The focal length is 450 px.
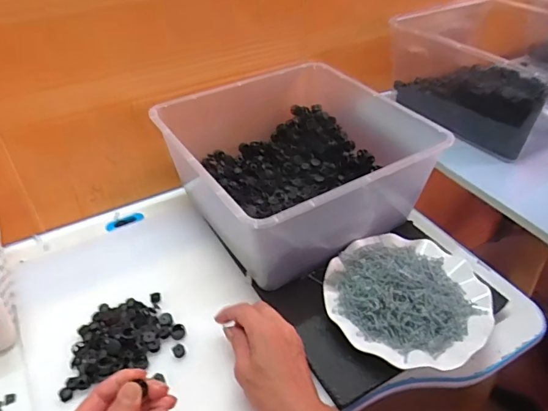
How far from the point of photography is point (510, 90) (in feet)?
2.194

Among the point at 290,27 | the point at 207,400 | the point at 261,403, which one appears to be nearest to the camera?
the point at 261,403

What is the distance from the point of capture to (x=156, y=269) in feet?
1.933

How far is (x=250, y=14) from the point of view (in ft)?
2.197

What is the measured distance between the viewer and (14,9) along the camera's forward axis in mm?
511

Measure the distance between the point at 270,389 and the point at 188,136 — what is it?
1.308 ft

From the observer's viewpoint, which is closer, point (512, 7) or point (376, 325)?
point (376, 325)

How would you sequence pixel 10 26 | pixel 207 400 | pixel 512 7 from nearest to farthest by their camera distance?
pixel 207 400, pixel 10 26, pixel 512 7

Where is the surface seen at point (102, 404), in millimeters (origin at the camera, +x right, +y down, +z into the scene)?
(-151, 175, 395)

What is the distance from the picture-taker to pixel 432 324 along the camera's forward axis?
0.481 m

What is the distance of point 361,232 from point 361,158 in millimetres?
148

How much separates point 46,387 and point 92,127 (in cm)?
34.0

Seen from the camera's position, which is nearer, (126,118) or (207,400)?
(207,400)

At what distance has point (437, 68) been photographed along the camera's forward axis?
38.82 inches

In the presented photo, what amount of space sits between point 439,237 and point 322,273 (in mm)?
200

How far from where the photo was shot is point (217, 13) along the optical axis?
2.134ft

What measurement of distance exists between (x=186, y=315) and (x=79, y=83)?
33.5 cm

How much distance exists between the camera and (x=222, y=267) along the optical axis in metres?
0.587

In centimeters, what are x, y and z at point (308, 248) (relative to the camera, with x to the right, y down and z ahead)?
(4.3, 5.3, 55.7)

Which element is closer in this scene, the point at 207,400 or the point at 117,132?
the point at 207,400

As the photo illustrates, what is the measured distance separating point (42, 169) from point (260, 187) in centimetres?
31.2

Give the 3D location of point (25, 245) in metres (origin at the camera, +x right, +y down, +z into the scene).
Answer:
(-0.360, 0.058, 0.653)

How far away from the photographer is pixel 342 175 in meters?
0.709
